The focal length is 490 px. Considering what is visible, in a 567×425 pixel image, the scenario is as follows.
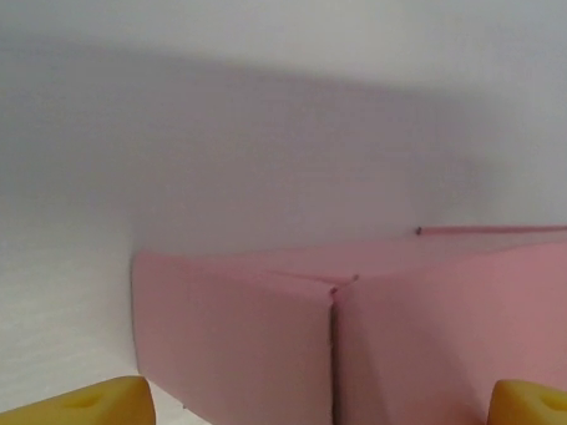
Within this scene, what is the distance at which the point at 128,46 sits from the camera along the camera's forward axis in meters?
0.176

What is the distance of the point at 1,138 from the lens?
152 millimetres

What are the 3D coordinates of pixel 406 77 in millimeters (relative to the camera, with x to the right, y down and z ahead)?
(68, -74, 267)

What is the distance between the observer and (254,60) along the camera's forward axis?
0.207 m

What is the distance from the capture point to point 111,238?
0.554 ft

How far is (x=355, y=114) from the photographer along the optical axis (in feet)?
0.791

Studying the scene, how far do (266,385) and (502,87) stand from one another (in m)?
0.299

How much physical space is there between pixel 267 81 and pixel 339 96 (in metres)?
0.042

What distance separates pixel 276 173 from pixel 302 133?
0.024m

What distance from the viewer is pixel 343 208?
233mm

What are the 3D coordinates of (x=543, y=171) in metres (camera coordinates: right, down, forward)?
(0.199, -0.031, 0.359)

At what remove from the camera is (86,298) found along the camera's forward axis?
163 mm

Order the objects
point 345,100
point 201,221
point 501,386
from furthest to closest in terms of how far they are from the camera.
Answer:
point 345,100 → point 201,221 → point 501,386

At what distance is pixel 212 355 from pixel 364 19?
0.192 metres

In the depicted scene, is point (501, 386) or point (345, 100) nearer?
point (501, 386)

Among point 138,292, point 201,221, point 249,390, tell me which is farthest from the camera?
point 201,221

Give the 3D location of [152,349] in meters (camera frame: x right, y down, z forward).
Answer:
(-0.041, 0.044, 0.157)

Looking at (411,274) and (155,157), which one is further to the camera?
(155,157)

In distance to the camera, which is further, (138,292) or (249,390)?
(138,292)

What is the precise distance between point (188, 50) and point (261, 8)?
42mm

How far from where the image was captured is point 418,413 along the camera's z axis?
85mm

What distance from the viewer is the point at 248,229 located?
0.660 ft
